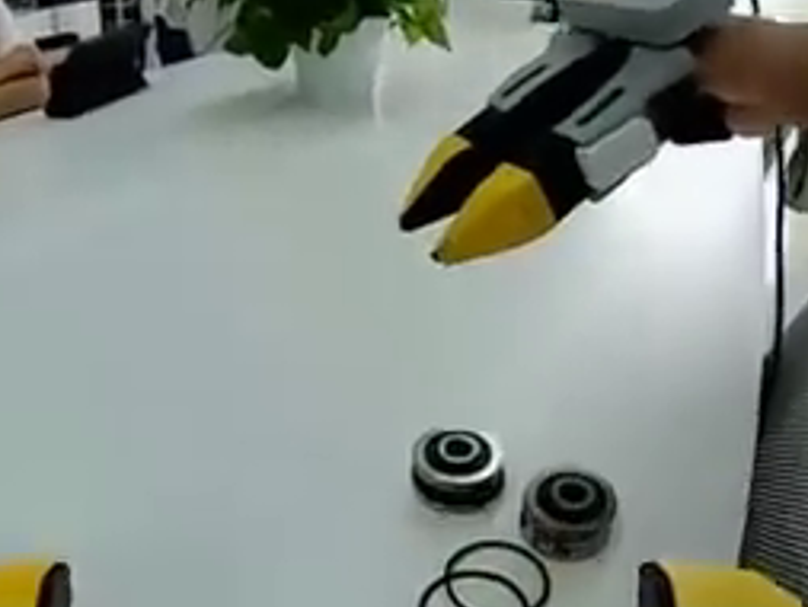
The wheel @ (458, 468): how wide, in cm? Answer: 4.2
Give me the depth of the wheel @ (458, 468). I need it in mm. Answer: 294
